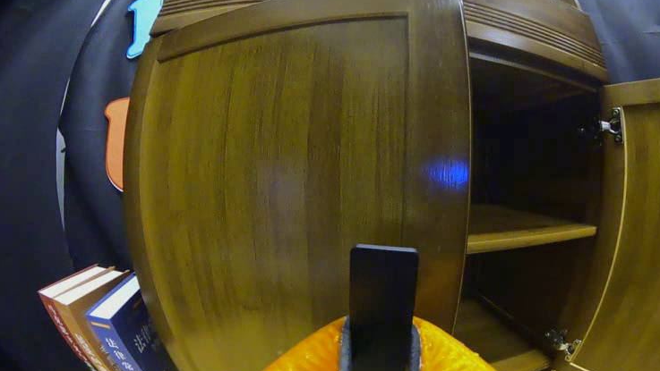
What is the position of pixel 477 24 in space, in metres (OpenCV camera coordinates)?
(0.138, -0.188, 0.217)

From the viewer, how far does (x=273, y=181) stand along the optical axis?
181 mm

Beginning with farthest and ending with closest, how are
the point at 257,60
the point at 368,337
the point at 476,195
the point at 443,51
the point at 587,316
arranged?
1. the point at 476,195
2. the point at 587,316
3. the point at 257,60
4. the point at 443,51
5. the point at 368,337

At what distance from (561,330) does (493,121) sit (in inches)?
19.26

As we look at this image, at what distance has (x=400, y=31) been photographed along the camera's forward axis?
0.482ft

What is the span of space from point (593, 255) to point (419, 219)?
0.31 m

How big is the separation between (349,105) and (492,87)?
0.28 metres

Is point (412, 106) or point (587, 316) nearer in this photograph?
point (412, 106)

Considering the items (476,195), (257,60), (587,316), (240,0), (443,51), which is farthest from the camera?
(476,195)

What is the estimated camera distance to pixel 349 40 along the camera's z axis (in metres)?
0.16

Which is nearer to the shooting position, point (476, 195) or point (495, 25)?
point (495, 25)

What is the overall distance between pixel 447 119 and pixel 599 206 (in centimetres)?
29.9

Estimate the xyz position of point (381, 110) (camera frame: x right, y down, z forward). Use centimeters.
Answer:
(2.8, -4.9, 15.6)

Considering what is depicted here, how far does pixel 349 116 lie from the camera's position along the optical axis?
162mm

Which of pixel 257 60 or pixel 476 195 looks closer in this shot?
pixel 257 60

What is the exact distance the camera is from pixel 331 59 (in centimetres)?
16.2

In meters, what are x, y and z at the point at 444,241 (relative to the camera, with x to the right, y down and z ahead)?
(0.064, 0.037, 0.150)

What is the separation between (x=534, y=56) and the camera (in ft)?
0.73

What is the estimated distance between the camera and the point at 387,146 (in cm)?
15.7

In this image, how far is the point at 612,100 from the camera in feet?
0.68

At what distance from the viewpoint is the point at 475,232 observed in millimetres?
276

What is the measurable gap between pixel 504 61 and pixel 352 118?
0.680 ft

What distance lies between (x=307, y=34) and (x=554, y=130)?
15.79 inches
